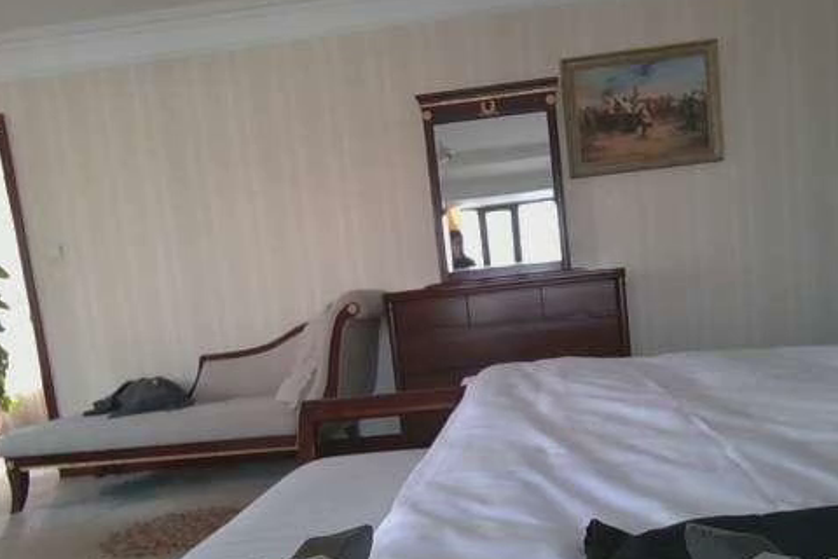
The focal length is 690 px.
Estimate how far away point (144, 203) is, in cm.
384.4
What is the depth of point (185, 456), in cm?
326.3
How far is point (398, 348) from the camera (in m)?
3.386
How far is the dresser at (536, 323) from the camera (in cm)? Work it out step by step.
Physical size ≈ 114.2 cm
Edges: (392, 341), (626, 313)
Apparent size = √((626 − 392)² + (341 − 313)²) = 236 px
Distance = focal length × physical size ÷ apparent size = 690 × 114.2 ÷ 236 = 333.9 cm
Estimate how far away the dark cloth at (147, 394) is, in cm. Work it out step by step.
Physical size ≈ 46.3 cm
Edges: (95, 402), (183, 390)
Apparent size = √((183 − 95)² + (402 − 390)²) = 89 px
Distance = focal length × physical size ÷ apparent size = 690 × 46.3 ÷ 89 = 359.0 cm
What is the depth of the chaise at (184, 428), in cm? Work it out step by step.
Physical size ≈ 193.9 cm
Edges: (11, 501), (375, 350)
Apparent size = √((375 − 11)² + (501 − 350)²) = 394 px
Distance = focal length × physical size ÷ apparent size = 690 × 193.9 ÷ 394 = 339.6 cm
